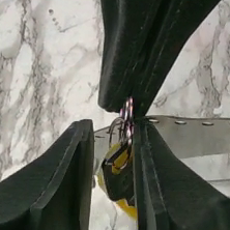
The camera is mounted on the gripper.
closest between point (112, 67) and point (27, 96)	point (112, 67)
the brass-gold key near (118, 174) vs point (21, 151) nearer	the brass-gold key near (118, 174)
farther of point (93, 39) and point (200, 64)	point (93, 39)
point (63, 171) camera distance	10.1 cm
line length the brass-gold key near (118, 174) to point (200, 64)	22.1 cm
